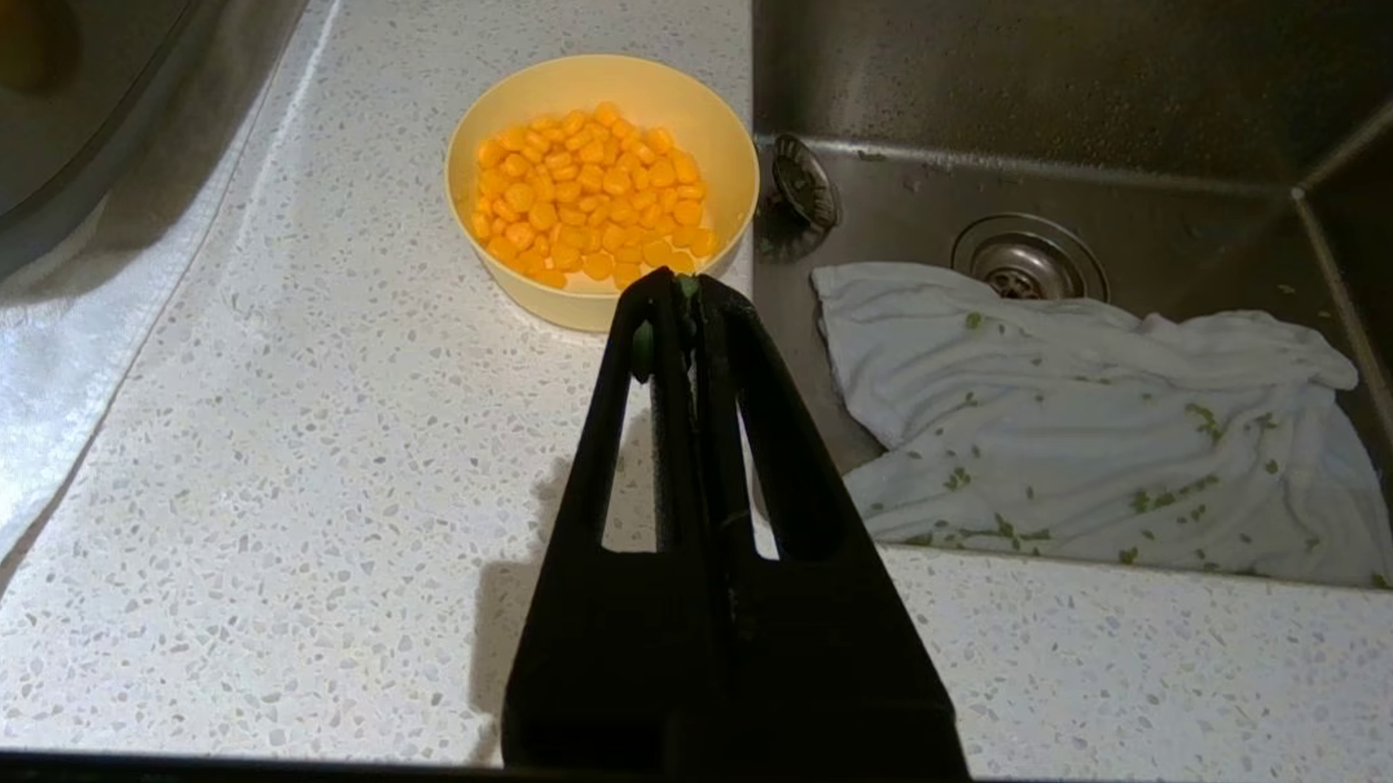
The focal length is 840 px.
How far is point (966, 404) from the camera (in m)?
0.54
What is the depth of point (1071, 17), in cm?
55.1
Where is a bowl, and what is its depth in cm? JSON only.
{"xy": [658, 95], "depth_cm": 34.1}
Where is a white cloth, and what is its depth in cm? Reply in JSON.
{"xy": [1101, 435], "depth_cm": 54.2}
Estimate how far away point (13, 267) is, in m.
0.30
